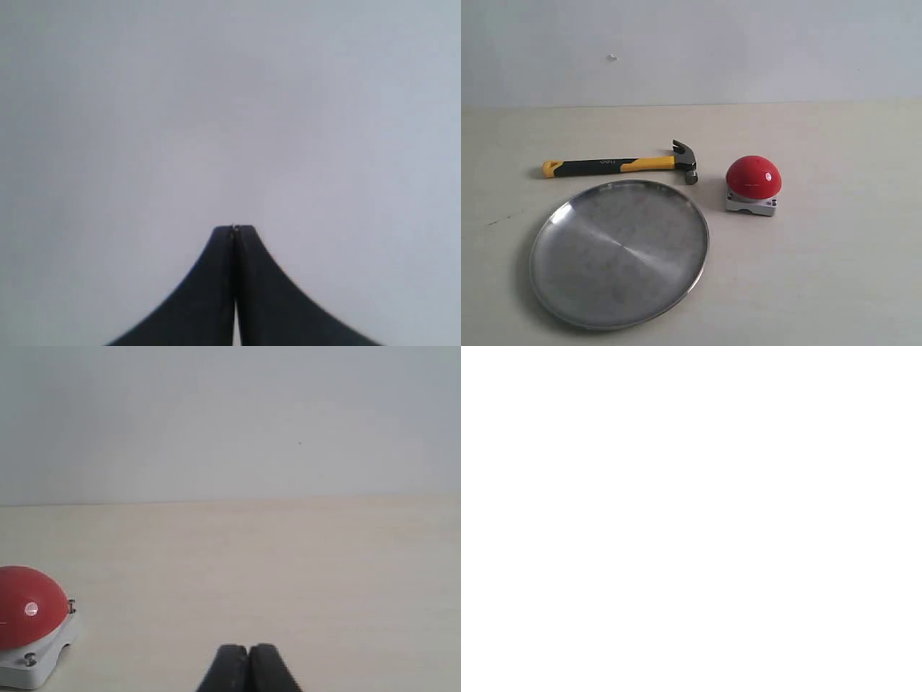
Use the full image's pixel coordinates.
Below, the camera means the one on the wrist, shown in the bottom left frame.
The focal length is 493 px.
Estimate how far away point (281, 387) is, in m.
0.623
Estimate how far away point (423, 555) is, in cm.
56.1
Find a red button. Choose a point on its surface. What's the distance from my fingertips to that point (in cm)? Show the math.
Where the fingertips would meet: at (242, 674), depth ≈ 12.0 cm
Red button: at (4, 608), depth ≈ 38.1 cm
Forward = object depth - fingertip depth = 38.1 - 12.0 = 26.1 cm
Right of the fingertips ≈ -18.4 cm
Down from the fingertips ≈ 1.8 cm
Straight-line distance = √(forward² + right² + down²) = √(26.1² + (-18.4)² + 1.8²) = 32.0 cm
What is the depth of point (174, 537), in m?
0.623
